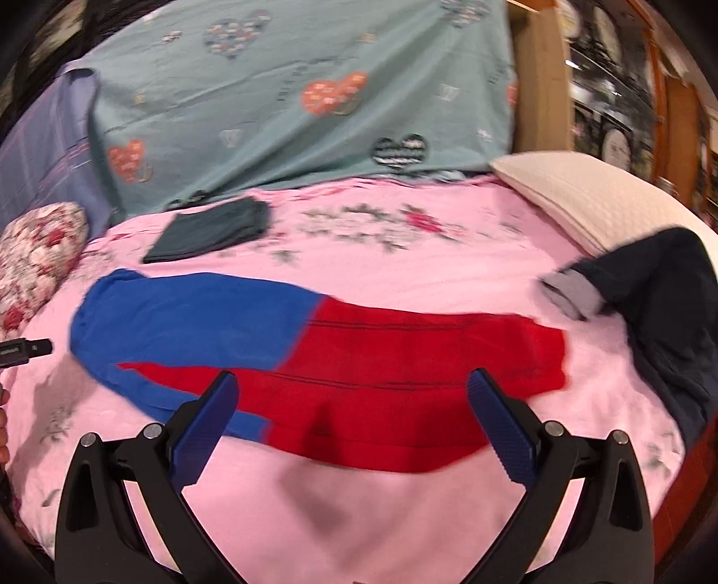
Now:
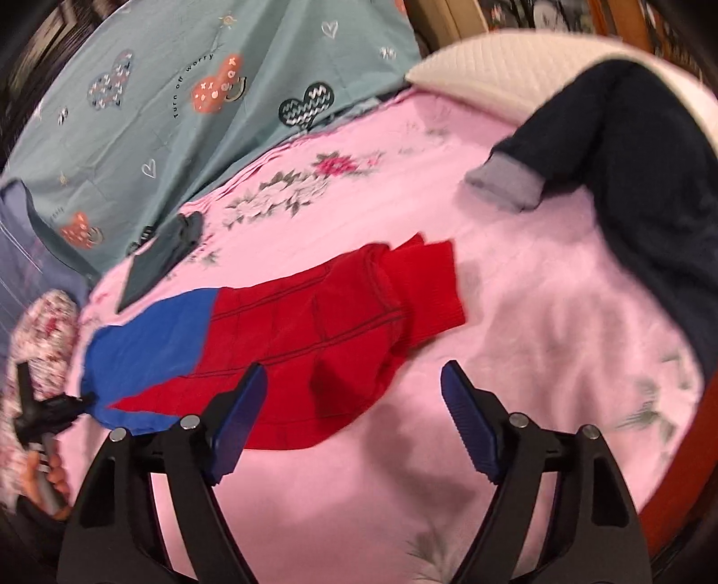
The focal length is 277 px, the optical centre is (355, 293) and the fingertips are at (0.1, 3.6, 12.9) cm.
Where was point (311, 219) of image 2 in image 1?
[409, 264]
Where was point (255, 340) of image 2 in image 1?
[378, 361]
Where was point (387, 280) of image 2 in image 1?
[536, 345]
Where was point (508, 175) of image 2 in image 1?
[581, 291]
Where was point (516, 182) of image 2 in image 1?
[585, 298]
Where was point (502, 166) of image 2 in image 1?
[579, 283]
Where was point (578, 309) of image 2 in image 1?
[616, 398]
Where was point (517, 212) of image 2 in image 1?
[575, 319]
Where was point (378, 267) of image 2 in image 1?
[529, 336]
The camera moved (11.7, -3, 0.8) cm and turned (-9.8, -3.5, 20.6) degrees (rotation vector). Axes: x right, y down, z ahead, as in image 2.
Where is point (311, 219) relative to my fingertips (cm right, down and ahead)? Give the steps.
Match in image 1: (409, 264)
Lens distortion: small
With the camera's turn undone = (409, 264) rotated by (9.8, 3.5, -20.6) degrees = (406, 194)
Disparity in x = 406 - 311 = 95 px
Pixels from centre = 406 - 355 = 51 px
Depth = (focal length * move right - pixels from centre * move ahead) / disparity = (277 * 11.7 - 51 * 0.8) / 95 = (3240.9 - 40.8) / 95 = 3200.1 / 95 = 33.7 cm
Right of the camera ~ -5.6 cm
Down from the camera ~ -9.2 cm
Offset = (right, down, depth) - fingertips = (-5.6, -9.2, 33.7) - (0.1, 3.6, 12.9) = (-5.7, -12.8, 20.8) cm
Would the fingertips close on that exact spot? no
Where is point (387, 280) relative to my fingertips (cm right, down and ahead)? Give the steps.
Match in image 1: (536, 345)
Lens distortion: too large to triangulate
Depth by eye ~ 13.9 cm
Right of the camera = (x - centre x) * depth / focal length = (387 - 355) * 13.9 / 277 = 1.6 cm
Down from the camera = (y - centre y) * depth / focal length = (280 - 293) * 13.9 / 277 = -0.7 cm
Offset = (right, down, depth) - fingertips = (1.6, -0.7, 13.9) - (0.1, 3.6, 12.9) = (1.5, -4.3, 1.0) cm
Would the fingertips close on that exact spot? no
